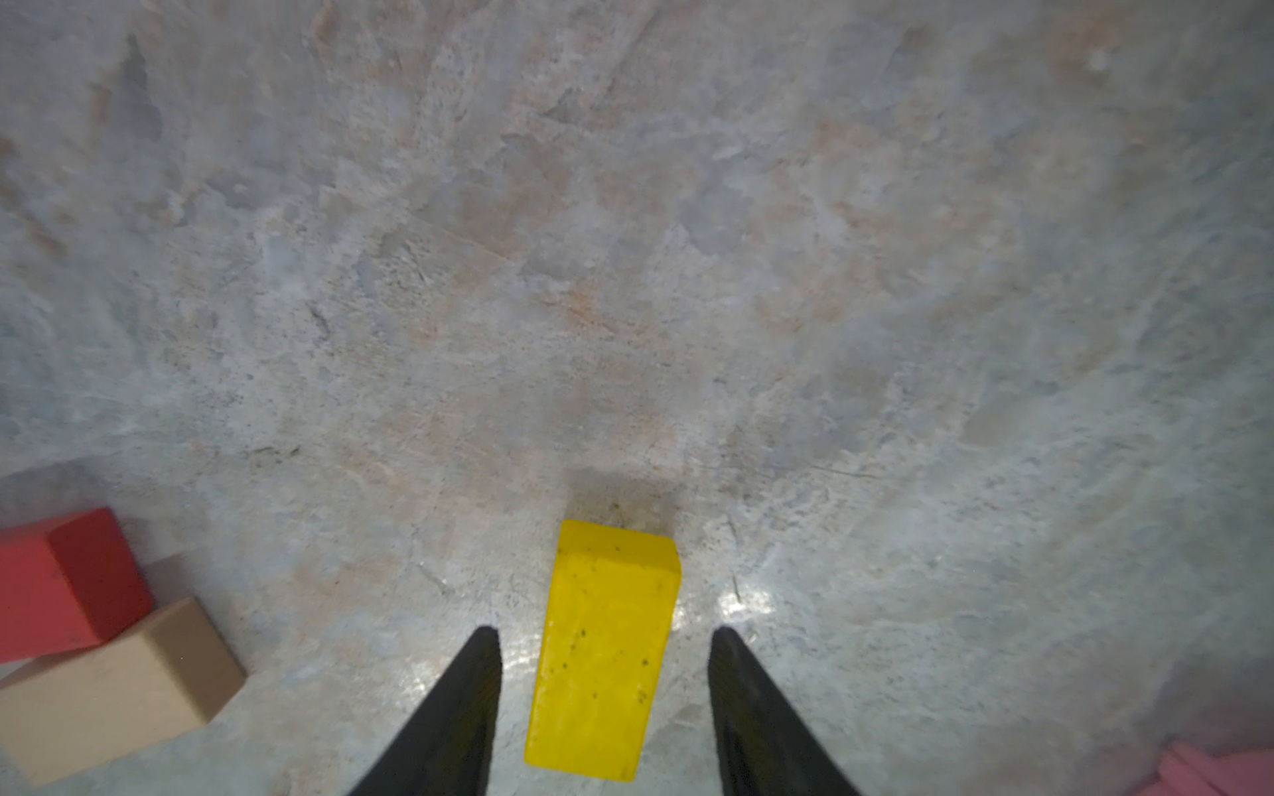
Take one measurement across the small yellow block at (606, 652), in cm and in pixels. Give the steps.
True span ≈ 2.9 cm
Opposite edges: (543, 641), (660, 662)
Span in the image = sqrt((660 - 543)^2 + (662 - 641)^2) = 119 px
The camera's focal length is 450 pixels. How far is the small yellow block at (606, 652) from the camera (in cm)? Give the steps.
Distance = focal length * true span / span in the image = 450 * 2.9 / 119 = 11.0 cm
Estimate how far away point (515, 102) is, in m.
0.098
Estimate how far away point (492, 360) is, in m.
0.111
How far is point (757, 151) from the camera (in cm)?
9.9
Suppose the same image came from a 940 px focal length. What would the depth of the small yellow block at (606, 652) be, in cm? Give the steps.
Distance = focal length * true span / span in the image = 940 * 2.9 / 119 = 22.9 cm
